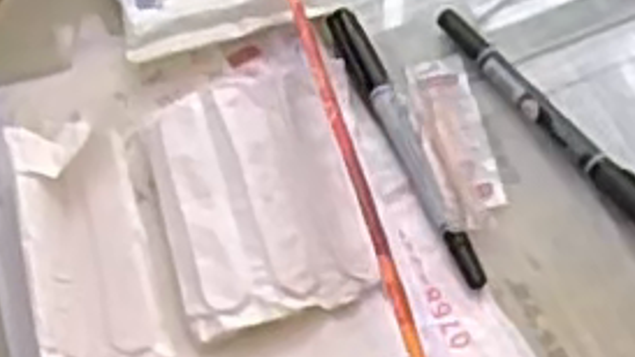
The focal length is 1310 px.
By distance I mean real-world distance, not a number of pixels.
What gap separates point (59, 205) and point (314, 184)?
0.10 m

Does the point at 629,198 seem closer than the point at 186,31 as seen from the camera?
Yes

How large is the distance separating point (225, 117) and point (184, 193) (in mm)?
35

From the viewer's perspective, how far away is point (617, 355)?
466 mm

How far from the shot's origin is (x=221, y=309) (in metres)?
0.47

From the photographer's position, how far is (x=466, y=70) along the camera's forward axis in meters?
0.53

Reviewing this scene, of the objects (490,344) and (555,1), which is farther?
(555,1)

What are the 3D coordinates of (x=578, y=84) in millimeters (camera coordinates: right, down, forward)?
(106, -38, 528)

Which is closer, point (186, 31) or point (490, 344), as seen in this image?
point (490, 344)

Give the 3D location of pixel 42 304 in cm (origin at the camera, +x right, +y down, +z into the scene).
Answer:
(-9.6, 4.4, 47.1)

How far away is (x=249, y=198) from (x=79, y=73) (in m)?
0.10

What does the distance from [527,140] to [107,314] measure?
17.4 centimetres

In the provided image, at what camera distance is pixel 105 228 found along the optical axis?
0.49 meters

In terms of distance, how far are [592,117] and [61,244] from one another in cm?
21.1

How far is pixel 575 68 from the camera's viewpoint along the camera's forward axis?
0.53m

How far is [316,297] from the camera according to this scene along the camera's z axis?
0.48 m

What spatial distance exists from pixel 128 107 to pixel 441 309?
0.15 metres

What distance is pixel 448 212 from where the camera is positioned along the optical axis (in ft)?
1.61

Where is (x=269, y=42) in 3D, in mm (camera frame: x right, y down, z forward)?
(-20, -56, 545)

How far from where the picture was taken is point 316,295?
0.48 metres

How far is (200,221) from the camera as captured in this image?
49.2 centimetres
